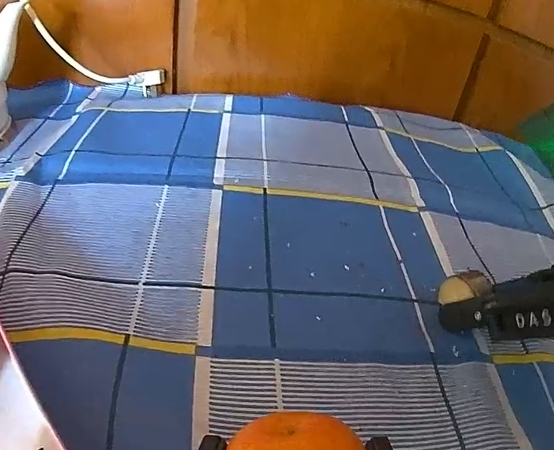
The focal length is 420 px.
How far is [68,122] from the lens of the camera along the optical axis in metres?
0.421

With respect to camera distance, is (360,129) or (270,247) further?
(360,129)

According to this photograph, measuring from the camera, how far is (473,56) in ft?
1.682

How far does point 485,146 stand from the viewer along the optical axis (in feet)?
1.614

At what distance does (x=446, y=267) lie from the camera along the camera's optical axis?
0.299m

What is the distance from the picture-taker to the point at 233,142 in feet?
1.321

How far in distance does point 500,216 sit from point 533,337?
25.0cm

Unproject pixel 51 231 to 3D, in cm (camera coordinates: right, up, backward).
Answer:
(-15.9, 0.4, -27.1)

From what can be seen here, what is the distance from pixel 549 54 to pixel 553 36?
0.032 metres

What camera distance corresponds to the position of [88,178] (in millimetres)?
327

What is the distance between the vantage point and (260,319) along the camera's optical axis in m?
0.234

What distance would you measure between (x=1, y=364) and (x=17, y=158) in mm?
248

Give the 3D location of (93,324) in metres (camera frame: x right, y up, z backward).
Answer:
(-0.101, -0.049, -0.210)

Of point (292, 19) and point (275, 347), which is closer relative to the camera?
point (275, 347)

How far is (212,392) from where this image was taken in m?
0.190

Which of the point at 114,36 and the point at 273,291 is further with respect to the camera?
the point at 114,36

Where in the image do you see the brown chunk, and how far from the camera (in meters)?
(461,289), 0.245 meters

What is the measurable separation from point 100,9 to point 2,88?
0.522 feet
